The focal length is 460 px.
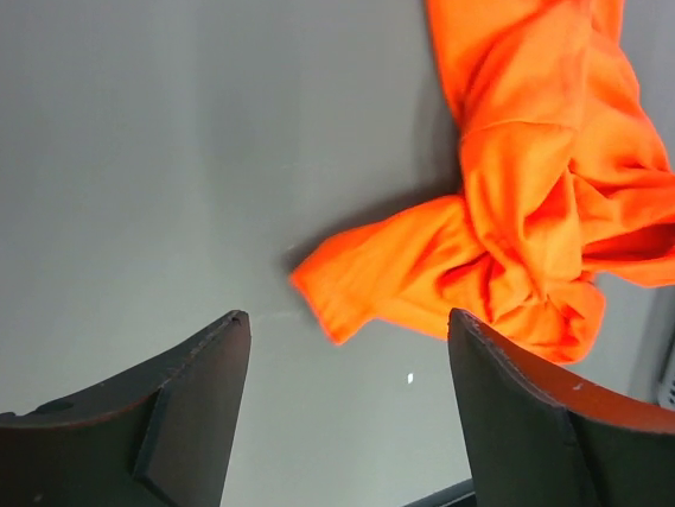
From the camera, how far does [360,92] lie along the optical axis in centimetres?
25.7

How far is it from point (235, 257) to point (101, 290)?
66mm

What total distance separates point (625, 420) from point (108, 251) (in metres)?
0.21

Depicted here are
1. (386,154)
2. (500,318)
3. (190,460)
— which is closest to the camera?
(190,460)

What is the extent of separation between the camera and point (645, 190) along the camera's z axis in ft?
1.01

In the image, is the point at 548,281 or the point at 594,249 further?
the point at 594,249

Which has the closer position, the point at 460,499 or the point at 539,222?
the point at 539,222

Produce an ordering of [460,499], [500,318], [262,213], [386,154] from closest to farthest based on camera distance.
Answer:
1. [262,213]
2. [386,154]
3. [500,318]
4. [460,499]

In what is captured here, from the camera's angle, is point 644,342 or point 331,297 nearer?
point 331,297

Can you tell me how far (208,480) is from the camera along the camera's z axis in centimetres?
10.6

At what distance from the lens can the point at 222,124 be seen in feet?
0.74

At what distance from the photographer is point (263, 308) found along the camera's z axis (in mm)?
262

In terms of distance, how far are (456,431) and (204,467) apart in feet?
1.04

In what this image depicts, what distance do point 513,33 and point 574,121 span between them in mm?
61

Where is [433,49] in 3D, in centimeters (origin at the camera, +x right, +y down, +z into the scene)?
(5.6, -12.0, 27.2)

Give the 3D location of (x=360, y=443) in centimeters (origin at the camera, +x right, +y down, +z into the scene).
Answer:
(1.6, 13.5, 32.7)

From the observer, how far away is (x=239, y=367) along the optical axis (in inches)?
5.30

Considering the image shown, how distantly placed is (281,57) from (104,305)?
148 mm

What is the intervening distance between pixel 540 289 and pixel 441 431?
148 mm

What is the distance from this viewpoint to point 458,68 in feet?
0.88

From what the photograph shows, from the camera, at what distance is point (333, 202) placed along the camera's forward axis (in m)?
0.27

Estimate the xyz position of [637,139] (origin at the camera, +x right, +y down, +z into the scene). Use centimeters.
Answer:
(20.0, -7.6, 30.4)

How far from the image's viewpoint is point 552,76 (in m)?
0.26
